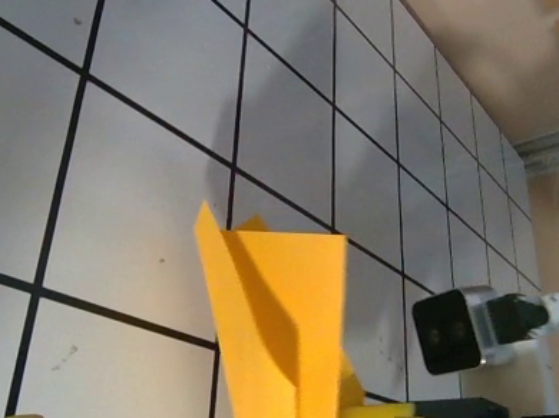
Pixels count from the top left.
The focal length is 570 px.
**In the actual world, the spot at column 132, row 404 is how far from the spot at column 306, row 274 (centimeters)? Use a full sentence.**
The distance of the spot at column 132, row 404 from the spot at column 306, row 274 is about 8.9 centimeters.

**Tell me which of the spot at column 83, row 151 and the spot at column 402, row 198 is more distant from the lens. Use a full sentence.**
From the camera's viewpoint, the farther of the spot at column 83, row 151 and the spot at column 402, row 198 is the spot at column 402, row 198.

**I'd like the distance from the camera to the spot at column 250, row 327. Use centimeters. Use a full sentence.**
The camera depth at the spot at column 250, row 327 is 21.8 centimeters.

